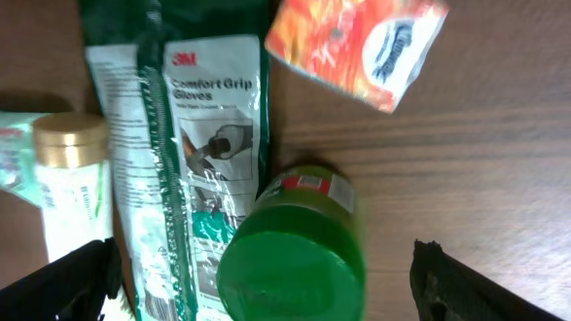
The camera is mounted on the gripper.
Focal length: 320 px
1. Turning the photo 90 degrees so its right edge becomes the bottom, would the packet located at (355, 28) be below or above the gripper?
Below
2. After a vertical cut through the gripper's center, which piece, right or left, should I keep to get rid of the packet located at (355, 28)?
Left
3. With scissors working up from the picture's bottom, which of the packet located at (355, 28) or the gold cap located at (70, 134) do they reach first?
The gold cap
